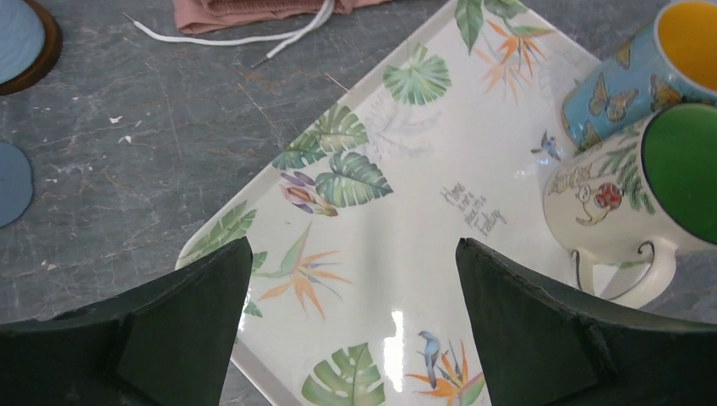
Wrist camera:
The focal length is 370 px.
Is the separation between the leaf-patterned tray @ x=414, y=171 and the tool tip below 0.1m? No
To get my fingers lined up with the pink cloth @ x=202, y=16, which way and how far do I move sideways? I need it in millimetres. 155mm left
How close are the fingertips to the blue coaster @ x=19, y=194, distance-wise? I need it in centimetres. About 34.7cm
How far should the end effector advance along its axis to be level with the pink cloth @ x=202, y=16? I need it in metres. About 0.298m
